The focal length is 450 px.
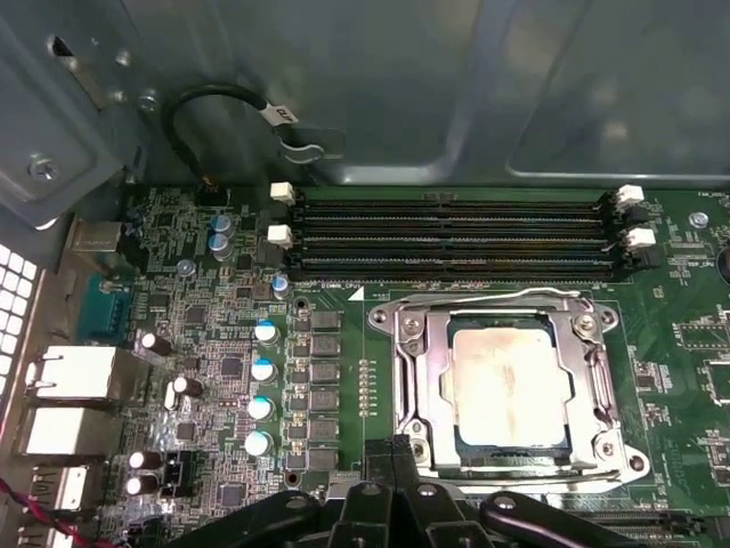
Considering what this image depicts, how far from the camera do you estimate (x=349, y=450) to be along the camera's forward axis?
0.166 meters

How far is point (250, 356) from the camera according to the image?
17.8 centimetres

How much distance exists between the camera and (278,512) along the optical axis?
0.097 m

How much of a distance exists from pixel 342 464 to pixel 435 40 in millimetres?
146

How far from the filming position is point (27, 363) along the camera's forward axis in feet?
0.470

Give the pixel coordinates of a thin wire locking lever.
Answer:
[503, 298]

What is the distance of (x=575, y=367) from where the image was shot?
0.564 feet

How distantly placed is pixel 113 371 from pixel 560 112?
182mm

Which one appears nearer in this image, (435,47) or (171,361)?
(435,47)

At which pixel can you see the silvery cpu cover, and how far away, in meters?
(418,377), 0.171 meters

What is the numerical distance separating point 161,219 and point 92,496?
0.111 m

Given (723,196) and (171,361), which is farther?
(723,196)

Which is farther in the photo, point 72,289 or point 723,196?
point 723,196

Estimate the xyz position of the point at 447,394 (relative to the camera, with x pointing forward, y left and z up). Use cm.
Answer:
(16.8, -3.1, -4.3)

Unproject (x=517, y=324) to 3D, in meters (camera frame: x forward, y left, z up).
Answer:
(0.180, -0.061, -0.018)

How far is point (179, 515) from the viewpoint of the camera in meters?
0.157

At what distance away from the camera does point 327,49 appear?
143 mm

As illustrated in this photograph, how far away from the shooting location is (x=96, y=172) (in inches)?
5.73

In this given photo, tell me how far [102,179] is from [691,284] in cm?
23.5
